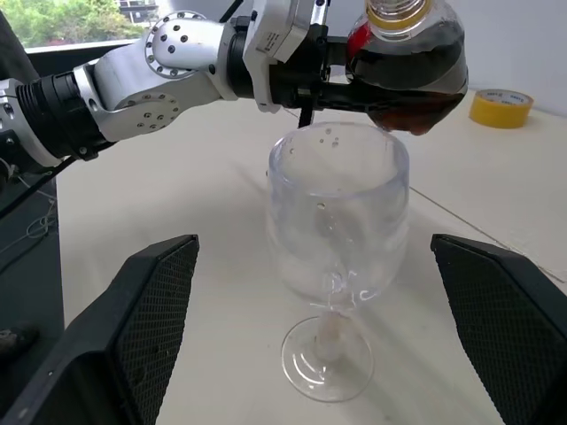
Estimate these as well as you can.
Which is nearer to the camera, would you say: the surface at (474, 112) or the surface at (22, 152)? The surface at (22, 152).
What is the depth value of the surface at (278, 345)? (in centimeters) 27.4 cm from the camera.
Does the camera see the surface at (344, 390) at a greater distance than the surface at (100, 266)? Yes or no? no
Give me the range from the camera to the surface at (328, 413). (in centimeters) The depth is 23.2 cm.
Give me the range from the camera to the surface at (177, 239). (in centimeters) The depth is 9.5 cm.
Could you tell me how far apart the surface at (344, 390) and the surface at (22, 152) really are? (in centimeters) approx 29.6 cm
